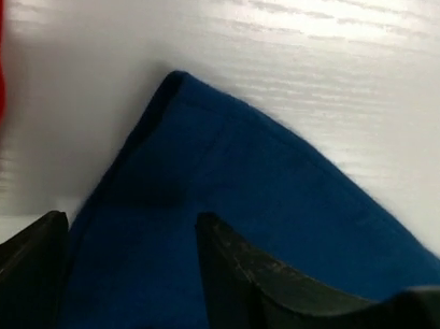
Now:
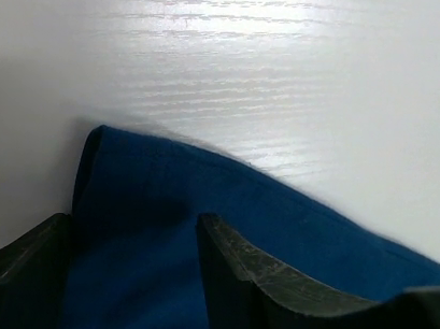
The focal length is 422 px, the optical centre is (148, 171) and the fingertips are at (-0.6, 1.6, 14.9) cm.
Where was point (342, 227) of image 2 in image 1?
[401, 239]
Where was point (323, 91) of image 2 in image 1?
[407, 93]
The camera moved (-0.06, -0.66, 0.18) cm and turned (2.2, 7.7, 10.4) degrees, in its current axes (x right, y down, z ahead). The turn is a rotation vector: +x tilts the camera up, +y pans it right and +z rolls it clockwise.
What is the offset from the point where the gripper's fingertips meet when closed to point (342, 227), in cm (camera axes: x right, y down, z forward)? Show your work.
In image 1: (401, 239)
Lens distortion: small
Corrected for the turn = (401, 239) rotated by (-2.2, -7.7, -10.4) degrees = (339, 211)
Shift in y = 211 − 227 = -16 px
Pixels from centre = 211 − 171 = 40 px
Depth = (focal length × move down − pixels from centre × move ahead) ÷ shift = (422 × (-0.66) − 40 × 0.18) ÷ (-16) = (-278.52 − 7.2) ÷ (-16) = -285.72 ÷ (-16) = 17.9 cm
Right of the camera = (x − centre x) × depth ÷ focal length = (342 − 148) × 17.9 ÷ 422 = 8.2 cm
Down from the camera = (y − centre y) × depth ÷ focal length = (227 − 171) × 17.9 ÷ 422 = 2.4 cm
From the fingertips = (right, down, depth) − fingertips = (8.2, 2.4, 17.9) − (-0.6, 1.6, 14.9) = (8.8, 0.8, 3.0) cm
Would closing now pinch that exact spot? no
